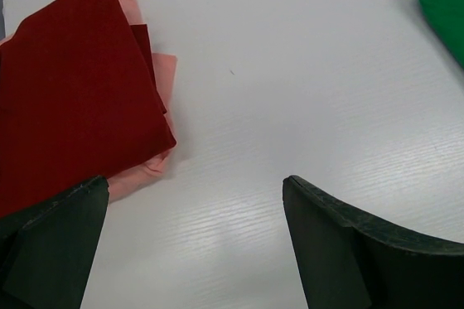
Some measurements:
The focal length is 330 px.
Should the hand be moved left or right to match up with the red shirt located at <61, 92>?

Left

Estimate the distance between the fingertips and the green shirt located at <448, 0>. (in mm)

353 mm

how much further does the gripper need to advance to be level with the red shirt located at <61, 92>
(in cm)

17 cm

